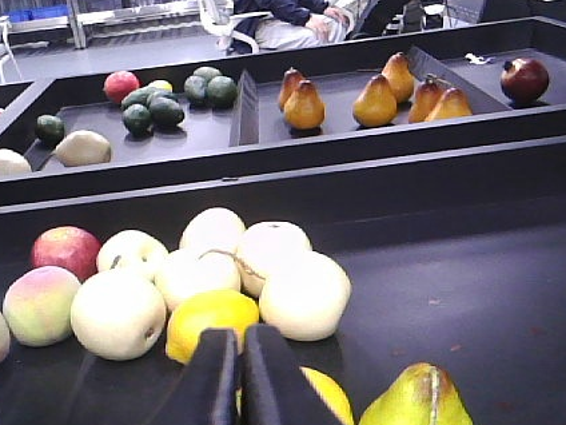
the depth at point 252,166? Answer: 913mm, roughly.
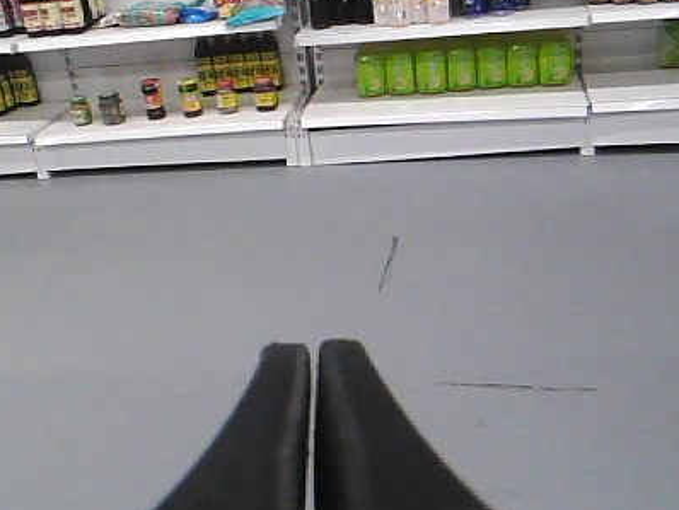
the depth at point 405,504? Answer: 79mm, roughly.
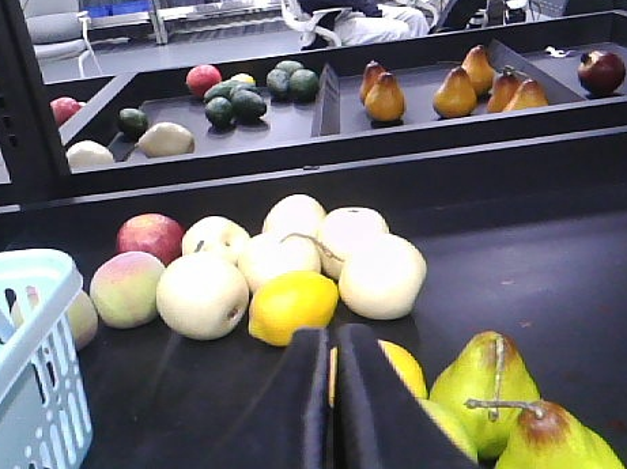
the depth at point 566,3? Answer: 2707mm, roughly.
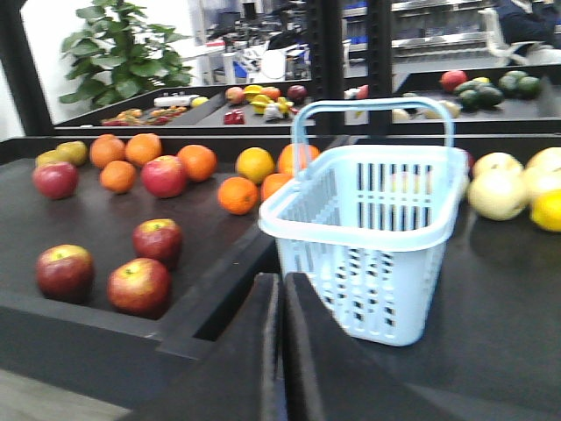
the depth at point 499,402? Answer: 396mm, roughly.
